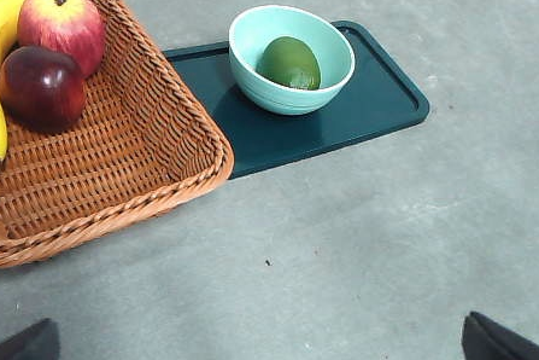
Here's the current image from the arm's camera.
| deeper of the red apple at (59, 19) and the dark olive-green avocado at (287, 64) | the dark olive-green avocado |
| width of the dark olive-green avocado at (287, 64) in scene | 5.8 cm |
| the woven wicker basket at (146, 150) distance from lens | 45.8 cm |
